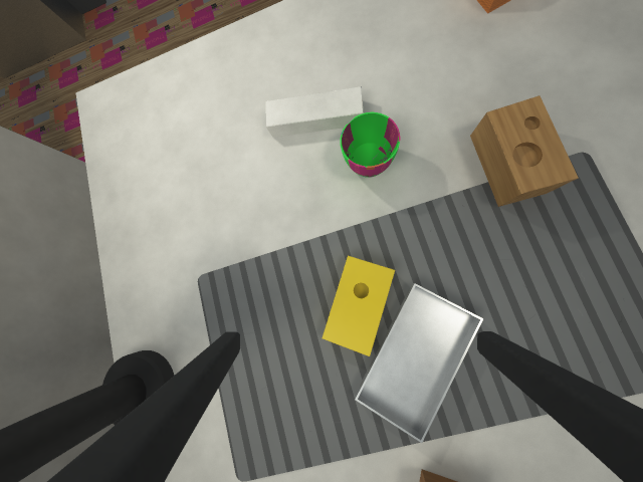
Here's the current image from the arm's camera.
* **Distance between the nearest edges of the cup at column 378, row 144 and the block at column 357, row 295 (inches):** 4
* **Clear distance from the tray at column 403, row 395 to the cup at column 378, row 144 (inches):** 5
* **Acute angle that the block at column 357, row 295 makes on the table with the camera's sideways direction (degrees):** 72
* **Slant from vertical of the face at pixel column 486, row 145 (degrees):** 0
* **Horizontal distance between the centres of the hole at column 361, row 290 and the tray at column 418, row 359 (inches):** 4
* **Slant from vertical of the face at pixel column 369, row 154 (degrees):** 90
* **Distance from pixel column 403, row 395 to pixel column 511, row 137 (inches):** 12
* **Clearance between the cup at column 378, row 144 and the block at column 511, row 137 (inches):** 4
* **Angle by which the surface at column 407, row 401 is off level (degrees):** 0
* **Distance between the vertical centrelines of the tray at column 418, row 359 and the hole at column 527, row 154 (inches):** 9
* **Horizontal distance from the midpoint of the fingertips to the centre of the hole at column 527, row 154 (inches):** 9
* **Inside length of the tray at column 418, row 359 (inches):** 5
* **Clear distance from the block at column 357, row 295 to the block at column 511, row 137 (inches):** 6
